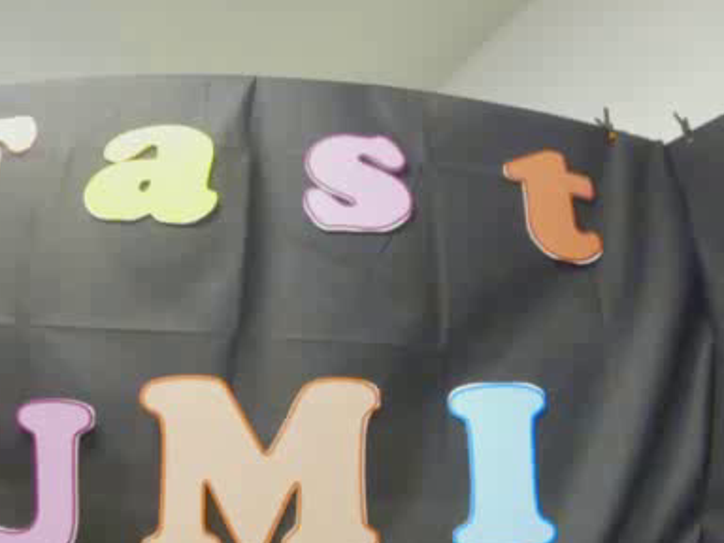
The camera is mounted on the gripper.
depth reading for pixel [168, 451]: 824 mm
lens-to-pixel [85, 263] distance: 964 mm
pixel [313, 523] depth: 804 mm
pixel [176, 321] camera range: 932 mm
further back: pixel [628, 51] or pixel [430, 274]: pixel [628, 51]
direct distance pixel [430, 274]–pixel [313, 523]: 498 mm
